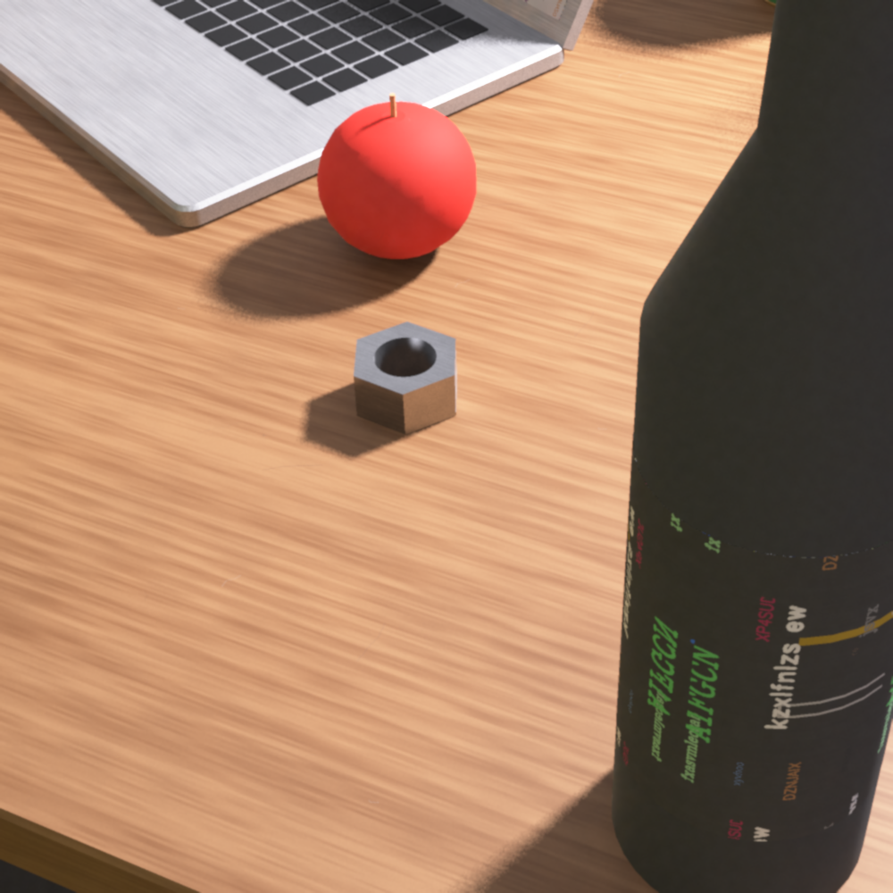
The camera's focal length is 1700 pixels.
Going by depth from the camera, is the spot at pixel (892, 823) the nearer one relative to the nut at pixel (405, 377)?

yes

Going by depth from the camera, is the spot at pixel (391, 556) the nearer one relative to the spot at pixel (696, 623)?

no

Going by depth from the camera, is the spot at pixel (866, 251) the nearer one relative to the spot at pixel (171, 95)?

yes

Going by depth from the camera, is the spot at pixel (810, 779) the nearer one relative to the spot at pixel (13, 12)?

yes

The nut at pixel (405, 377) from the spot at pixel (391, 556), distance?

around 77 mm

